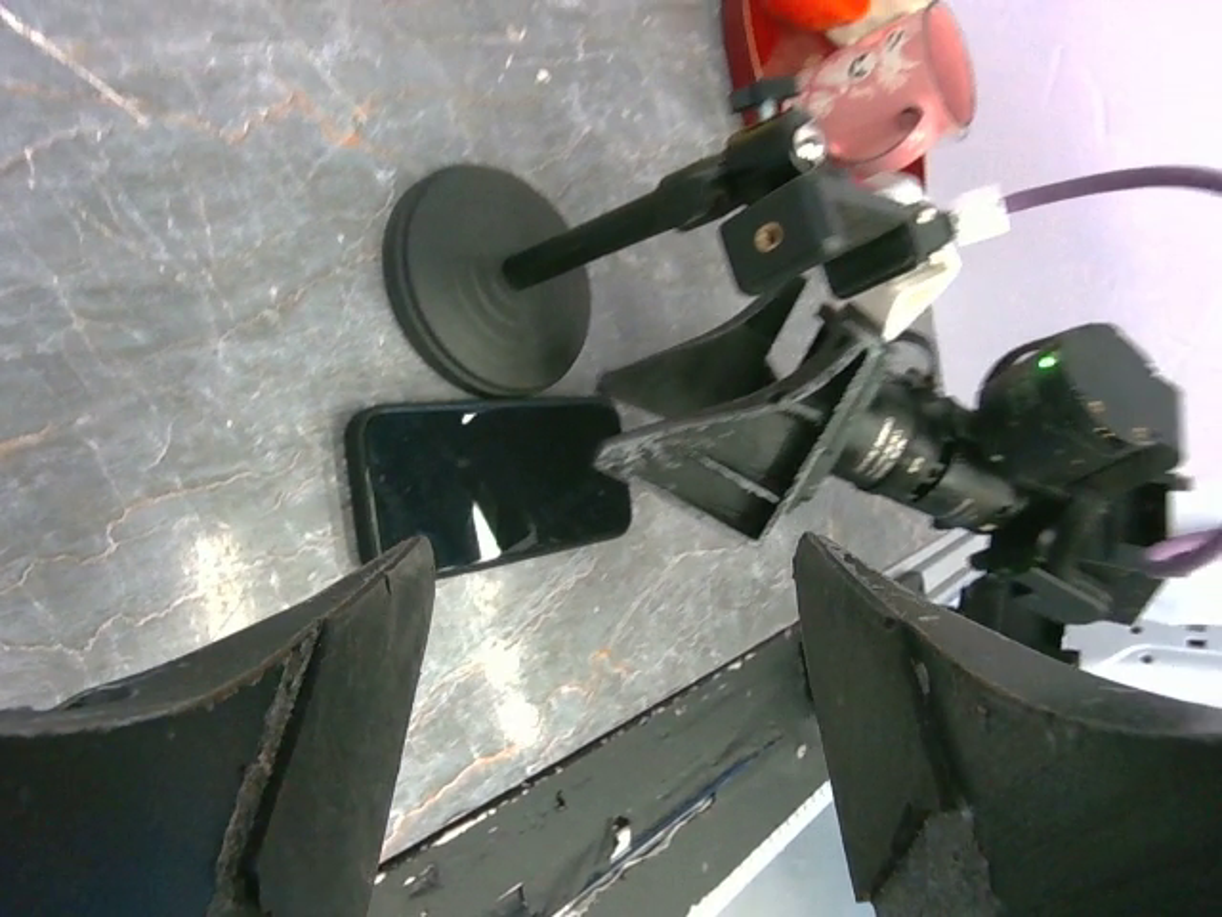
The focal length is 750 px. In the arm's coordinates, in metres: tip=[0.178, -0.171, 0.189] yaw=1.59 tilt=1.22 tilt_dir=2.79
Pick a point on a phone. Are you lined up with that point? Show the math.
Phone: pixel (493, 478)
Spot straight below the gripper: (272, 579)
Gap right in the picture ≈ 0.090 m
Gap up in the picture ≈ 0.047 m
Picture right, in the arm's axes = (cos(yaw), sin(yaw)) = (cos(1.59), sin(1.59)) = (-0.019, 1.000)
Picture up, in the arm's axes = (-sin(yaw), cos(yaw)) = (-1.000, -0.019)
Move = gap right × picture right + gap up × picture up = 0.090 × (-0.019, 1.000) + 0.047 × (-1.000, -0.019) = (-0.049, 0.089) m
Target = tip + move = (0.178, -0.171) + (-0.049, 0.089) = (0.129, -0.082) m
Length of the move = √((-0.049)² + 0.089²) = 0.102 m
Lined up (within 0.02 m)? 0.102 ≥ 0.02, so no
